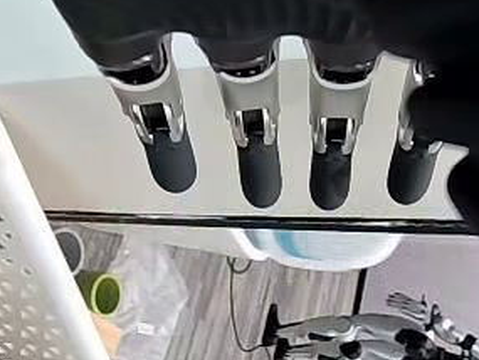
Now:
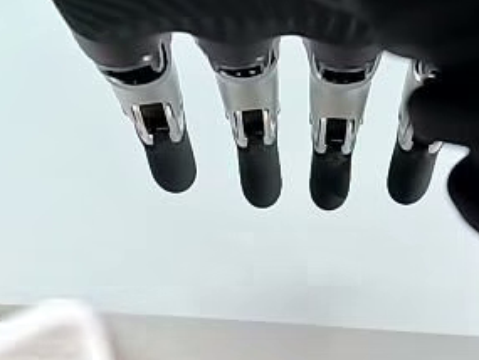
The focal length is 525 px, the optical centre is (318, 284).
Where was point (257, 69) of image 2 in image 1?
on the gripper
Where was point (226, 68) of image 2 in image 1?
on the gripper
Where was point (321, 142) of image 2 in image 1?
on the gripper
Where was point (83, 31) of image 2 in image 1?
on the gripper
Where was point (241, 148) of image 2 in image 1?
on the gripper
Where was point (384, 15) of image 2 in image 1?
on the gripper
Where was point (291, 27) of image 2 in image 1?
on the gripper
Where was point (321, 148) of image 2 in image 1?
on the gripper
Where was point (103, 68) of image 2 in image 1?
on the gripper
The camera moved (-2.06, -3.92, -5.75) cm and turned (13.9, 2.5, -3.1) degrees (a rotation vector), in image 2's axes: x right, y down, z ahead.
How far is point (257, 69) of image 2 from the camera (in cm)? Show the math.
In image 1: it moves with the camera, so can't triangulate
Depth by eye ≈ 11.7 cm
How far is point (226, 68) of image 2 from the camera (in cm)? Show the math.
In image 1: it moves with the camera, so can't triangulate
Depth by eye ≈ 11.2 cm
